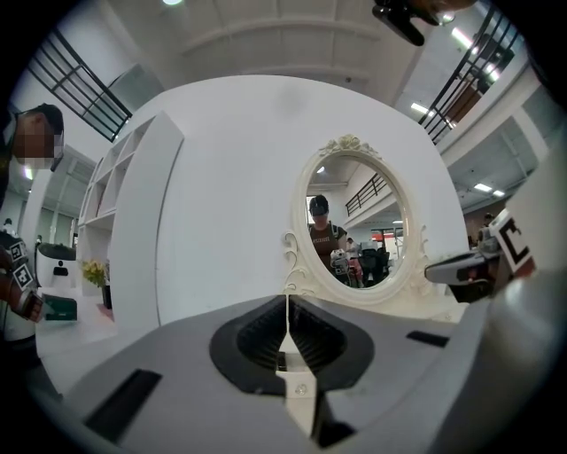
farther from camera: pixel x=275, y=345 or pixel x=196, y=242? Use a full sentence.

Measured from the camera, the farther of pixel x=275, y=345 and pixel x=196, y=242 is pixel x=196, y=242.

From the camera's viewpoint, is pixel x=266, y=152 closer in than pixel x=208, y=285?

no

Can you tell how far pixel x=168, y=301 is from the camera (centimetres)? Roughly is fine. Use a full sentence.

Judging by eye, pixel x=168, y=301 is 47cm from the camera.

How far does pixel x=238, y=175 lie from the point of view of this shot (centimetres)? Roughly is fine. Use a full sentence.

The camera sees pixel x=238, y=175 at a depth of 59cm.

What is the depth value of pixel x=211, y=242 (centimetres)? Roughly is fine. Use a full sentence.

From where the picture was taken, pixel x=211, y=242 is about 53cm away.

